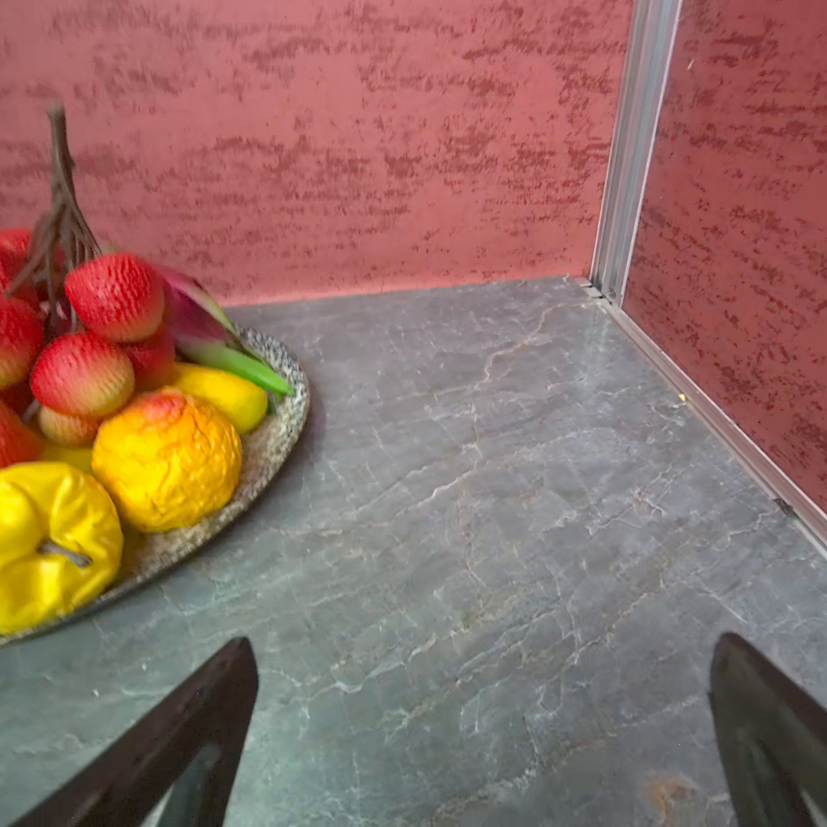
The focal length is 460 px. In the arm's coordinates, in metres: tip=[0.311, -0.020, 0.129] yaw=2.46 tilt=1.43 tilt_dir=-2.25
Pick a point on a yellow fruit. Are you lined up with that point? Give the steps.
Yellow fruit: at (167, 452)
Where the gripper would land if it went straight down: below the picture
Offset right in the picture ≈ -0.151 m
Offset up in the picture ≈ 0.123 m
Picture right, in the arm's axes = (cos(yaw), sin(yaw)) = (cos(2.46), sin(2.46)) = (-0.777, 0.630)
Picture up, in the arm's axes = (-sin(yaw), cos(yaw)) = (-0.630, -0.777)
Move = offset right * picture right + offset up * picture up = -0.151 * (-0.777, 0.630) + 0.123 * (-0.630, -0.777) = (0.040, -0.191) m
Goal = tip + move = (0.311, -0.020) + (0.040, -0.191) = (0.351, -0.211) m
Distance to move = sqrt(0.040^2 + (-0.191)^2) = 0.195 m
Lined up (within 0.02 m)? 0.195 >= 0.02, so no
